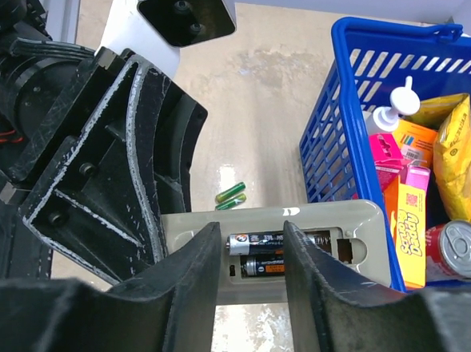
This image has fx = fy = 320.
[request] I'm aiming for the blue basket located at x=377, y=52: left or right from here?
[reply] Looks like right.
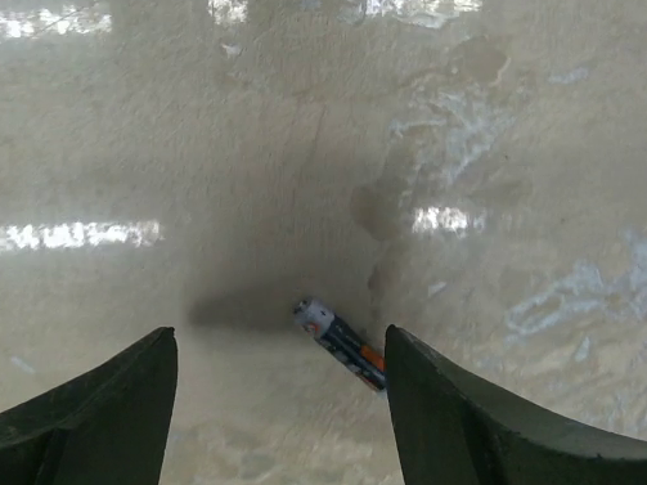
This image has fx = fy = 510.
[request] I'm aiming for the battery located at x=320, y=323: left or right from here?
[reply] Looks like right.
